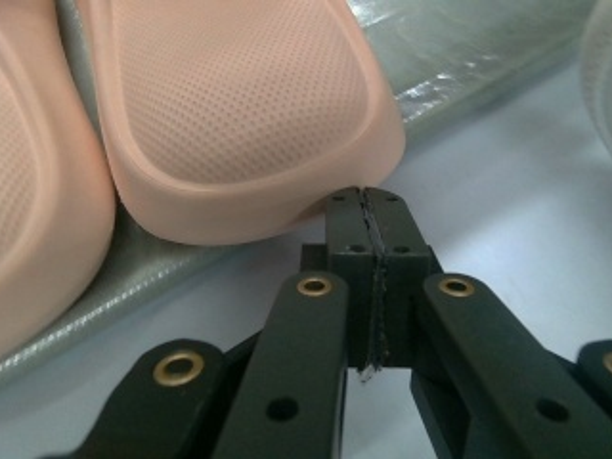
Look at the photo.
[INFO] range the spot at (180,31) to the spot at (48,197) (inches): 2.8
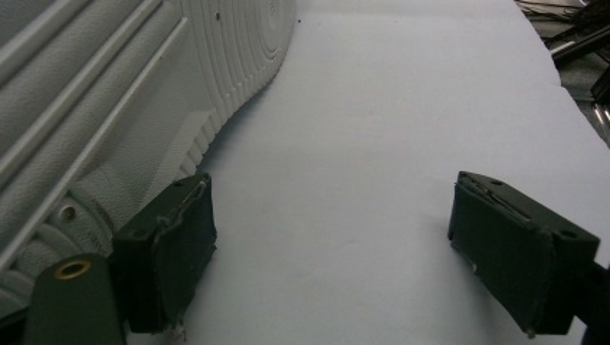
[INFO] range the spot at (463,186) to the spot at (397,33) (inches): 5.3
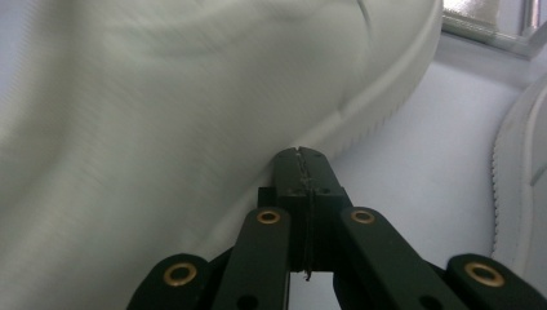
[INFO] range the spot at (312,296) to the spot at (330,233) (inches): 2.9
